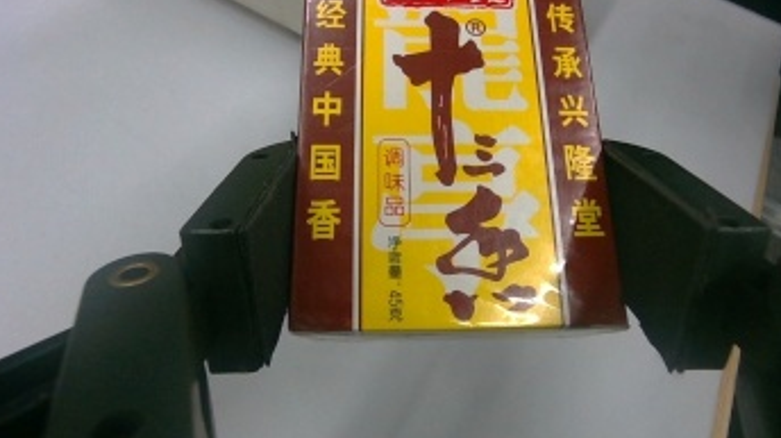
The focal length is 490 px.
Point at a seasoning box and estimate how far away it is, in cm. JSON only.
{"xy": [455, 239], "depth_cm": 8.2}
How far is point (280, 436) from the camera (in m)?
0.147
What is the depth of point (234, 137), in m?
0.211
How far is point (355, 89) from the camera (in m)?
0.088
